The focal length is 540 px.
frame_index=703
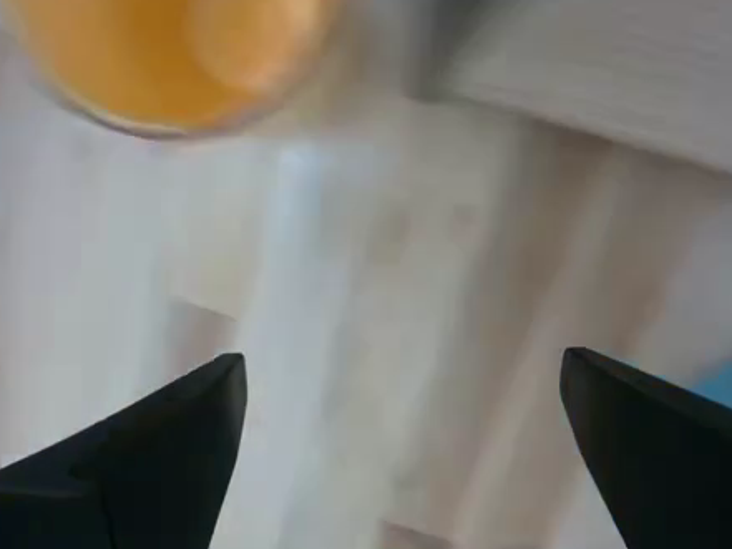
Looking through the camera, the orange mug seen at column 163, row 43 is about 5.3 in away.
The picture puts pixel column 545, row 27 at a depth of 6.6 in.
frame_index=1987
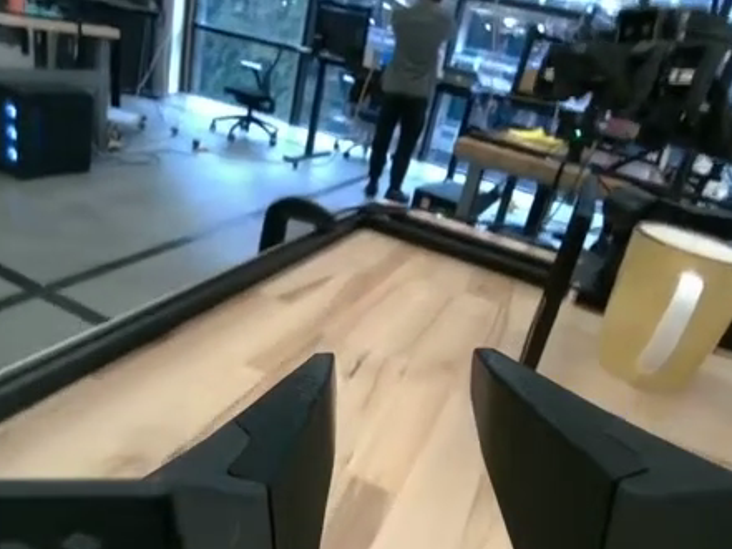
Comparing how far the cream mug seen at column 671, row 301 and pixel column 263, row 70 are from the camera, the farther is pixel column 263, row 70.
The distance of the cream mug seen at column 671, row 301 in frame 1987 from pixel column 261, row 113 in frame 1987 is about 163.3 in.
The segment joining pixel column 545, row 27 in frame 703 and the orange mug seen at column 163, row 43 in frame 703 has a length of 4.4 in.
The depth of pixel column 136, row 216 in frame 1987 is 103.1 in.
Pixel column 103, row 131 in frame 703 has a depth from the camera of 8.9 in.
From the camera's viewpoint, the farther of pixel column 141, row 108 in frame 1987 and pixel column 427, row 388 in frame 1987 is pixel column 141, row 108 in frame 1987.
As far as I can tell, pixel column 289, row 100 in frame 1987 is 162.8 in from the camera.
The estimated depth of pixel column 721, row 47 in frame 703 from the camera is 6.5 in.
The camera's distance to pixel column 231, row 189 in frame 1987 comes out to 131.0 in.
